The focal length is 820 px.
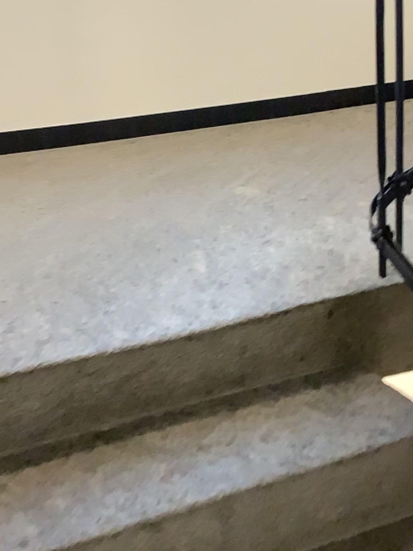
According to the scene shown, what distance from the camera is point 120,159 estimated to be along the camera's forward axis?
3197mm

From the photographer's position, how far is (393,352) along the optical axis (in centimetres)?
170

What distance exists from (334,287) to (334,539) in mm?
505

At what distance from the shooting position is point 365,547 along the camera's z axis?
1375 mm

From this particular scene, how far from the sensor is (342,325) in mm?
1643

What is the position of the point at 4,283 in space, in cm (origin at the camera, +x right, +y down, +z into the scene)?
(-45, 2, 185)

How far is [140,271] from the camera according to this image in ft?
6.09

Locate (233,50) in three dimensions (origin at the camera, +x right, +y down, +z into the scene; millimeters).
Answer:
(124, -1028, 3751)

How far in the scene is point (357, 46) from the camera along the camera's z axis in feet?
12.9

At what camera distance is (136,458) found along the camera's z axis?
4.55 feet

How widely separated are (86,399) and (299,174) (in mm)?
1417

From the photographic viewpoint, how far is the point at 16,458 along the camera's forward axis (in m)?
1.45

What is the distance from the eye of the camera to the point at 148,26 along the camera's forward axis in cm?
358

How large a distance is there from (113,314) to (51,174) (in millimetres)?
1509

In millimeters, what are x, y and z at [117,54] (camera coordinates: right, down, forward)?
(-384, -953, 3557)
